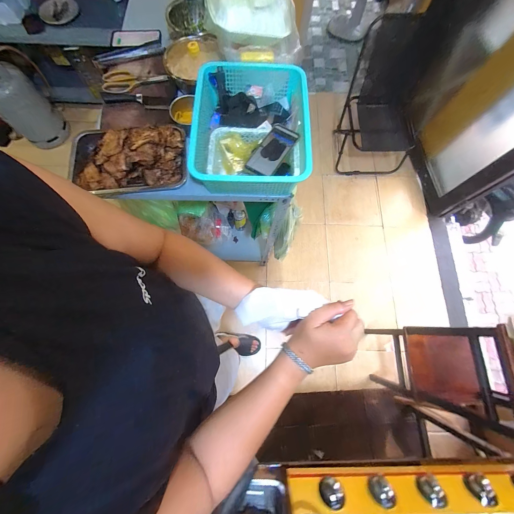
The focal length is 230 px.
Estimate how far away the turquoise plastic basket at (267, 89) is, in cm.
64.5
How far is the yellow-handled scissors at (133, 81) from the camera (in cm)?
73.9
